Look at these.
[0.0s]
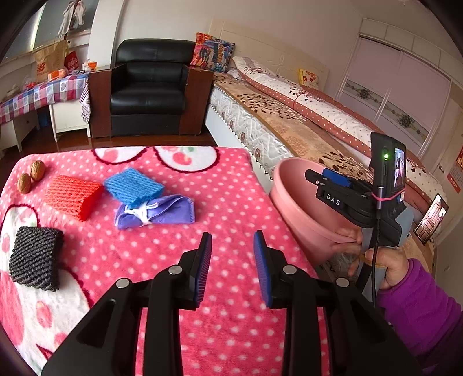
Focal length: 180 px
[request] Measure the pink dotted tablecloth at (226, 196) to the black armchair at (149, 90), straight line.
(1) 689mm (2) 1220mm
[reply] 2
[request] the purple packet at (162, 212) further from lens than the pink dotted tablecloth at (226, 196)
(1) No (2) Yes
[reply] 1
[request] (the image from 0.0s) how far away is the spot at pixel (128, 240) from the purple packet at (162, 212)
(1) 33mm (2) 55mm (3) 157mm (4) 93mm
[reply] 2
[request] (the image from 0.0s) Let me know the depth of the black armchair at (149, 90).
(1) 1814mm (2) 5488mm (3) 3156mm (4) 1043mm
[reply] 4
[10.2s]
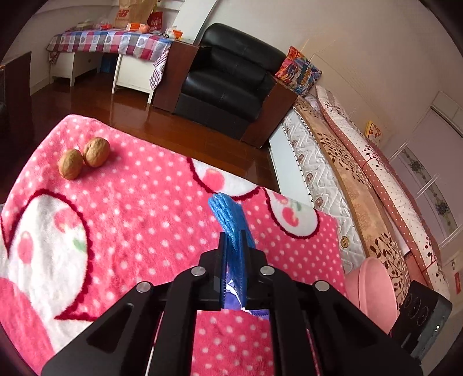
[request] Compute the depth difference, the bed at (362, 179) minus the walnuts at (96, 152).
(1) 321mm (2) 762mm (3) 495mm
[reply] 3
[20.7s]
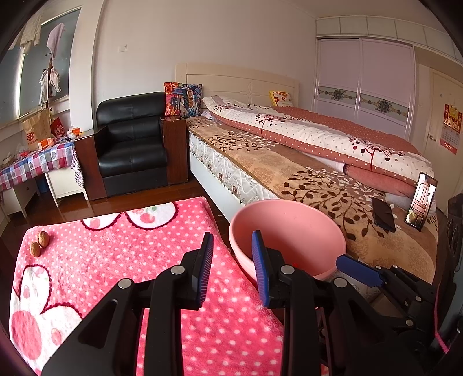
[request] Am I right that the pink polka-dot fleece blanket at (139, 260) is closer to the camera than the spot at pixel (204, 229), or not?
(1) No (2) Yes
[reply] 2
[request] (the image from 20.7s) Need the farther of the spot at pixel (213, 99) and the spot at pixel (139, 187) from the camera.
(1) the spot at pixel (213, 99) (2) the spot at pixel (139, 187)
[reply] 1
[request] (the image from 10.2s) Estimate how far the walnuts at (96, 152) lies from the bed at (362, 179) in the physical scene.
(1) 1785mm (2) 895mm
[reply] 2
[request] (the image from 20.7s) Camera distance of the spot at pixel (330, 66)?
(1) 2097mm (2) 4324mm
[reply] 1
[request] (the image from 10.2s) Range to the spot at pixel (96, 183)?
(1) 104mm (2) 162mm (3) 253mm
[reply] 2
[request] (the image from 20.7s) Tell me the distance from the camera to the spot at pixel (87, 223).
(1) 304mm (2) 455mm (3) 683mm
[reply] 1
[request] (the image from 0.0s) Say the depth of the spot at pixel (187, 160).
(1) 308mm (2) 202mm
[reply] 1
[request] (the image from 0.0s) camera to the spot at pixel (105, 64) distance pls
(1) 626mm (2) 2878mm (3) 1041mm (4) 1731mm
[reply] 3
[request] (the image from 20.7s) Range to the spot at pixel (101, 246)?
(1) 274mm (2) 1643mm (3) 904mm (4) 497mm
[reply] 1
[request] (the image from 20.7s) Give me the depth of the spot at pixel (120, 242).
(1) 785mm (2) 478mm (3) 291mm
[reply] 3
